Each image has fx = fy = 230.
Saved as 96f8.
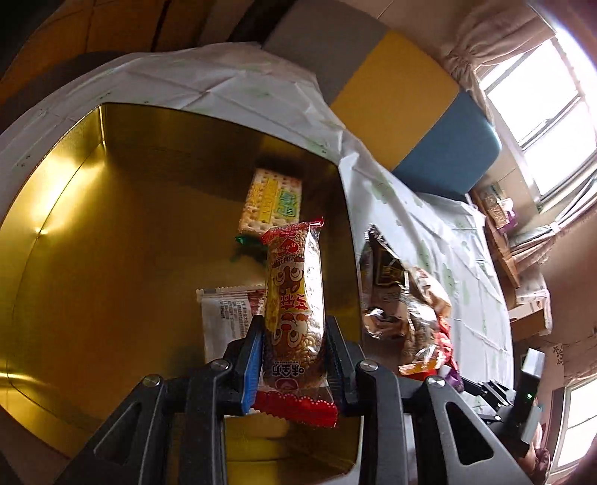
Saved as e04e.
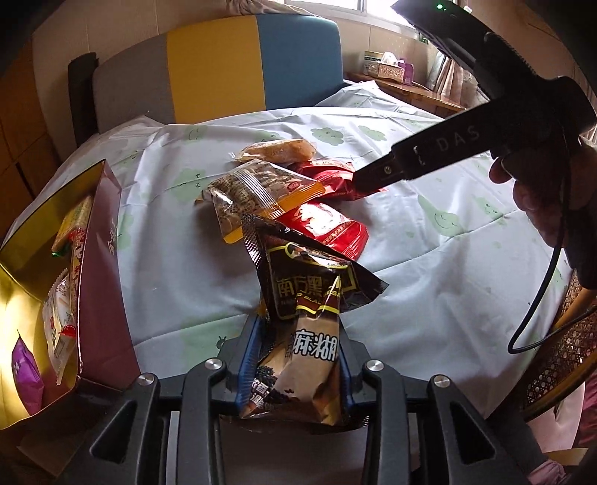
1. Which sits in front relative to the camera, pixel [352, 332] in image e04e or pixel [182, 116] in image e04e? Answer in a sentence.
Looking at pixel [352, 332] in image e04e and pixel [182, 116] in image e04e, the camera sits closer to pixel [352, 332] in image e04e.
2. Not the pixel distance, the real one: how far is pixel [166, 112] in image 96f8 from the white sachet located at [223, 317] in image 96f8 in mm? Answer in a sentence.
The straight-line distance between pixel [166, 112] in image 96f8 and the white sachet located at [223, 317] in image 96f8 is 195 mm.
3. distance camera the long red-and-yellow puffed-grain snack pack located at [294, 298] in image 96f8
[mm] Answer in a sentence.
The long red-and-yellow puffed-grain snack pack located at [294, 298] in image 96f8 sits 104 mm from the camera.
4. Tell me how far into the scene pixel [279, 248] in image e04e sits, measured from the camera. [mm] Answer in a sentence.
The camera is separated from pixel [279, 248] in image e04e by 113 mm.
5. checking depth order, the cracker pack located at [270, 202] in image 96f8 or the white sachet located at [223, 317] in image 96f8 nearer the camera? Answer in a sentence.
Comparing the cracker pack located at [270, 202] in image 96f8 and the white sachet located at [223, 317] in image 96f8, the smaller distance from the camera belongs to the white sachet.
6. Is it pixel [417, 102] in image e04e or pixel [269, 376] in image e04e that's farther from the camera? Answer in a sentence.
Of pixel [417, 102] in image e04e and pixel [269, 376] in image e04e, the more remote from the camera is pixel [417, 102] in image e04e.
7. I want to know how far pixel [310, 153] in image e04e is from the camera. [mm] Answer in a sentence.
The depth of pixel [310, 153] in image e04e is 221 mm.
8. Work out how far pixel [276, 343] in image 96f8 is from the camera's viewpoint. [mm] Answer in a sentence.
The camera sees pixel [276, 343] in image 96f8 at a depth of 98 mm.
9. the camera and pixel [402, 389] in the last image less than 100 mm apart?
yes
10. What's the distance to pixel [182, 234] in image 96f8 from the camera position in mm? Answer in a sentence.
Pixel [182, 234] in image 96f8 sits 171 mm from the camera.
